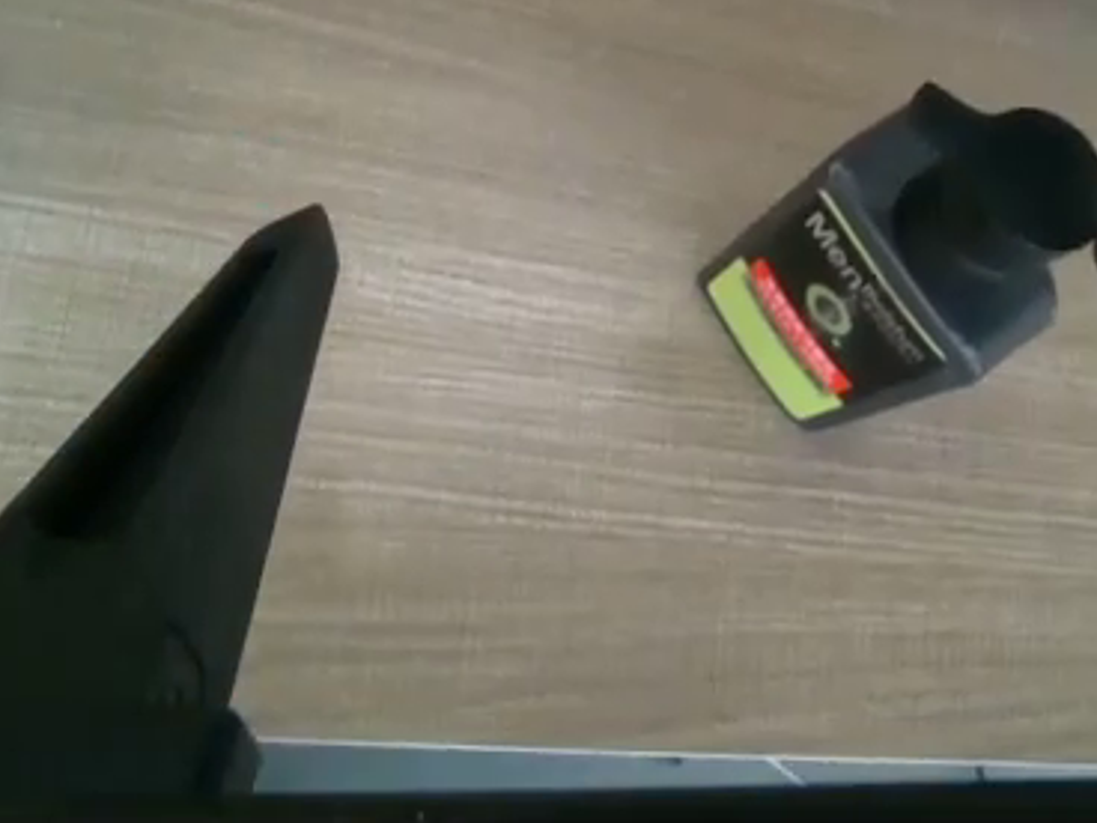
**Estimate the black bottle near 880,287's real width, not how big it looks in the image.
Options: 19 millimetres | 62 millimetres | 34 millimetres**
62 millimetres

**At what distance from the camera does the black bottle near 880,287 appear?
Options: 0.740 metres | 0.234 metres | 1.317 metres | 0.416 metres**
0.234 metres

